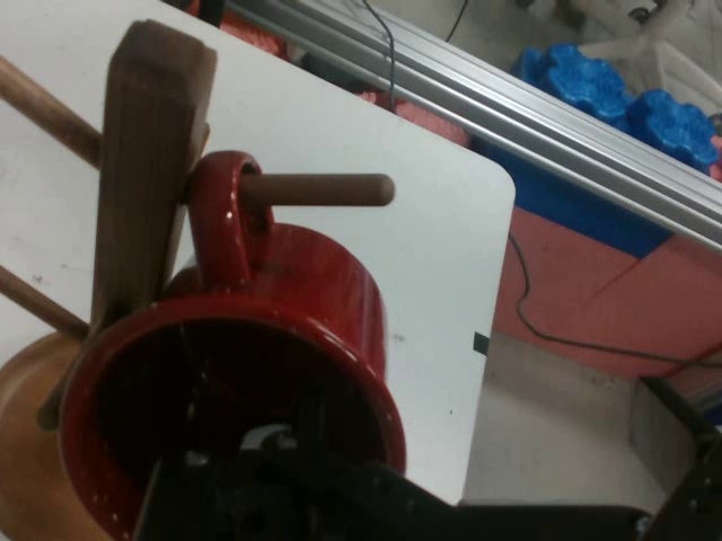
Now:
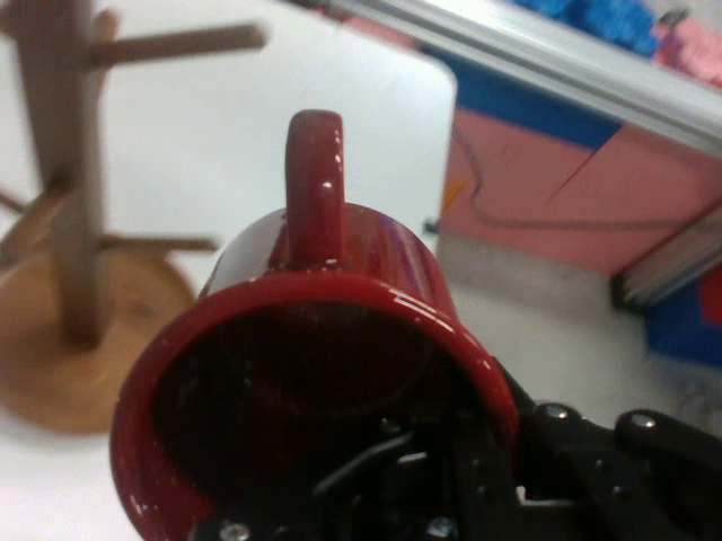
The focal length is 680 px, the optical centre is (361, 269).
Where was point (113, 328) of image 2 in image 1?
hidden
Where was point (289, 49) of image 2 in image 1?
[350, 138]
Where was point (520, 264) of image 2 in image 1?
[550, 362]
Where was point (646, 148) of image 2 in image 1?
[696, 261]
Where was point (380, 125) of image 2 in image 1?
[438, 225]
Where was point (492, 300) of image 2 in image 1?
[518, 399]
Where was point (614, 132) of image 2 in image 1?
[663, 241]
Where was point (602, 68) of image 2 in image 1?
[661, 179]
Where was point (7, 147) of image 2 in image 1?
[50, 220]
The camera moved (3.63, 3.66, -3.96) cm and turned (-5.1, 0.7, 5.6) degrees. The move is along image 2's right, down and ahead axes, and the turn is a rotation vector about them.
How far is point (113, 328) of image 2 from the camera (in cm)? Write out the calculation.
In image 1: hidden, so can't triangulate
Depth ~ 46.8 cm
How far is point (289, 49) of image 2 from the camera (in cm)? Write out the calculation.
In image 1: (350, 138)
Lens distortion: small
With the camera's turn undone = (350, 138) rotated by (5.1, -0.7, -5.6) degrees = (325, 76)
Disparity in x = 325 - 289 = 36 px
Pixels from centre = 325 - 361 = -36 px
Depth = (focal length * move right - pixels from centre * move ahead) / disparity = (680 * 3.63 - (-36) * (-3.96)) / 36 = (2468.4 - 142.56) / 36 = 2325.84 / 36 = 64.6 cm
